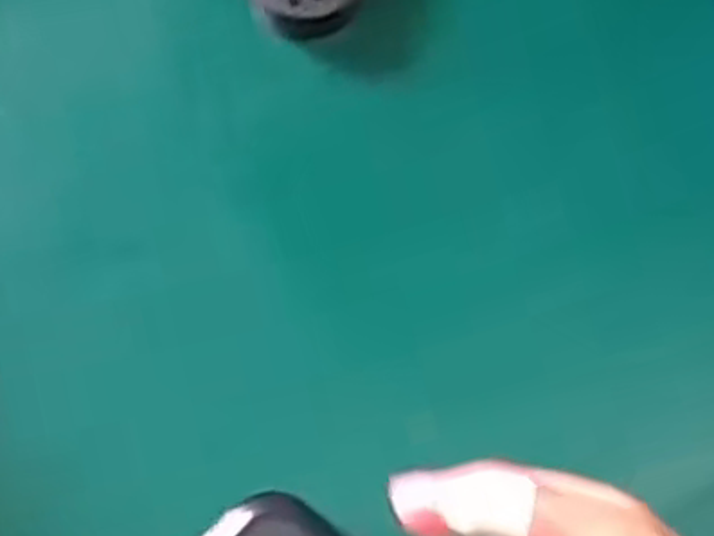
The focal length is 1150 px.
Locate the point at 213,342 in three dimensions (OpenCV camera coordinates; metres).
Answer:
(-0.046, 0.024, 0.361)

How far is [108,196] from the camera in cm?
36.1

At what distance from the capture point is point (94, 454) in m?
0.343

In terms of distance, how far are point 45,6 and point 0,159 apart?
0.052 meters

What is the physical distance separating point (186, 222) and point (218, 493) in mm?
86

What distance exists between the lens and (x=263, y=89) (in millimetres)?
372

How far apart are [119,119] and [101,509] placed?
123 mm

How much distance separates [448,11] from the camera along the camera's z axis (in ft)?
1.248

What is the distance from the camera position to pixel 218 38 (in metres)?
0.374

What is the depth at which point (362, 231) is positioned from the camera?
378 mm

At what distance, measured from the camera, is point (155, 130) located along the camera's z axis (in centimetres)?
36.7

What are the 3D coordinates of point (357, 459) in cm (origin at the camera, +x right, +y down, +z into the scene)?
(0.0, 6.2, 36.6)

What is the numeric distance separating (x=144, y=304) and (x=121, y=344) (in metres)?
0.014

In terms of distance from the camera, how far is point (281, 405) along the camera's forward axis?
14.33 inches

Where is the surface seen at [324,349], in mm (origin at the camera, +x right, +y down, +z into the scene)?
(-11, 27, 370)

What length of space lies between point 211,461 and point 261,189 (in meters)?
0.088

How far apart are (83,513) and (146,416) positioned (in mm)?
35

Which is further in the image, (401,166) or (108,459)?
(401,166)

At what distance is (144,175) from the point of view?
0.364 meters
